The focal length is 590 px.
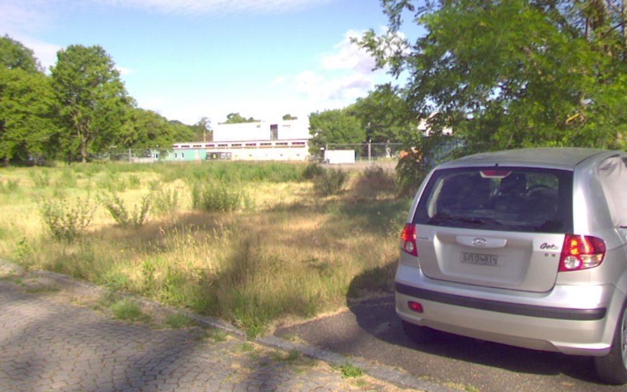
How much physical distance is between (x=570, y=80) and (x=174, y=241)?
6736 mm

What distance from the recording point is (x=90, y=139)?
2305 inches

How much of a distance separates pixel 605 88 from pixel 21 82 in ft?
219

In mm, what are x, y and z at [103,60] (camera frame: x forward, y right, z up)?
(55520, -19834, 12444)

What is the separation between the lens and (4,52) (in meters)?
77.5

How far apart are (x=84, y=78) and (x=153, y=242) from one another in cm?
4757

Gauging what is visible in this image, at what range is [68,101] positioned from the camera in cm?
5627

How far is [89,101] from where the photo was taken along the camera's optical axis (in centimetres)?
5302

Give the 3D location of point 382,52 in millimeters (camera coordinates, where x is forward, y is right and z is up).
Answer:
(11119, 1349, 2710)

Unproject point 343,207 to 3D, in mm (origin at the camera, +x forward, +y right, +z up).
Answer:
(13311, 692, -253)

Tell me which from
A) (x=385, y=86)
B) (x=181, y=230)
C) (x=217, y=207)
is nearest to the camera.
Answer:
(x=385, y=86)

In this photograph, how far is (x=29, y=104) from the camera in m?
61.6

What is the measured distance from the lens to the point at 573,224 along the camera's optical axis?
384 cm

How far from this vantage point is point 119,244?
413 inches

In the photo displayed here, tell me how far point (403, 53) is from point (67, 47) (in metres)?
50.8

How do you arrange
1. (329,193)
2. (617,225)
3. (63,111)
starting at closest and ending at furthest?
1. (617,225)
2. (329,193)
3. (63,111)

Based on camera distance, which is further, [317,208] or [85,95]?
[85,95]

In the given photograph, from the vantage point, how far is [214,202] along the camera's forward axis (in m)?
13.9

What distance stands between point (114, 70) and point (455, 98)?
53620 mm

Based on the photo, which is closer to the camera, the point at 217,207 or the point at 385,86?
the point at 385,86

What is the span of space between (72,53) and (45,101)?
18.1 feet

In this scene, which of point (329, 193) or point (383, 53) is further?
point (329, 193)

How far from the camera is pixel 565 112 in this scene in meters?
8.46
